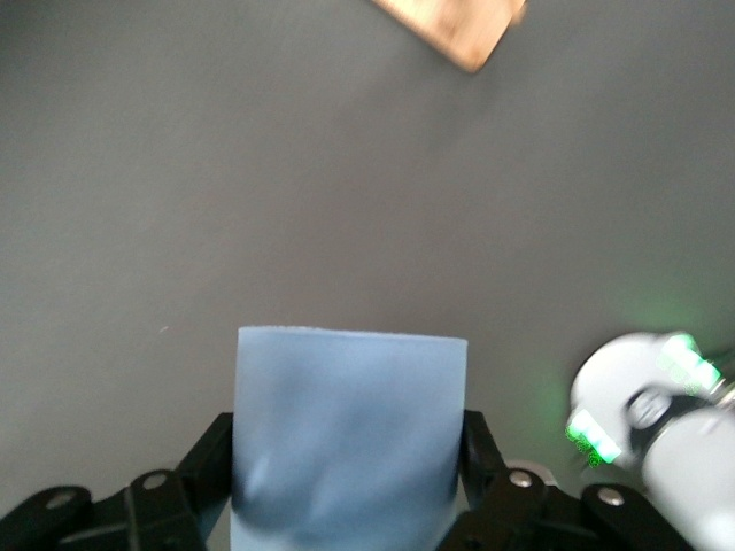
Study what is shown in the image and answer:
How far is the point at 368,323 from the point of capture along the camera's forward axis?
0.567 meters

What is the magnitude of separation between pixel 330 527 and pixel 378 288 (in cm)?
44.1

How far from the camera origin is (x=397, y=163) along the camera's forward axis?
0.504 metres

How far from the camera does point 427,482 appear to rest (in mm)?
120

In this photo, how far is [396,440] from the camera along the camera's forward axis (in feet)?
0.384

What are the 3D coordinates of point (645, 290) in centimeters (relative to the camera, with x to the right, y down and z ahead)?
(35.1, 1.8, 56.3)

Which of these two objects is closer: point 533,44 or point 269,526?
point 269,526

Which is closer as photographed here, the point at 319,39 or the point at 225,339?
the point at 319,39

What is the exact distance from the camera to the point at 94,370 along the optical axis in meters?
0.579

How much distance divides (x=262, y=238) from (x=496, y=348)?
0.330m

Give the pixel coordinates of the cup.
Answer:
[348, 425]

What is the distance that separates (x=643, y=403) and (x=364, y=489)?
1.603 ft

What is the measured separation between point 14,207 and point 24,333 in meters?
0.163

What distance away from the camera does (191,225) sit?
52.0cm

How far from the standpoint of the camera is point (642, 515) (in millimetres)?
94

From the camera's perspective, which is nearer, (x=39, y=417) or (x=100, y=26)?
(x=100, y=26)

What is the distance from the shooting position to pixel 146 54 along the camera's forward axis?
18.14 inches

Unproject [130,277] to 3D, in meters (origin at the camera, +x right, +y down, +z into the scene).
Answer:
(-0.294, 0.000, 0.539)
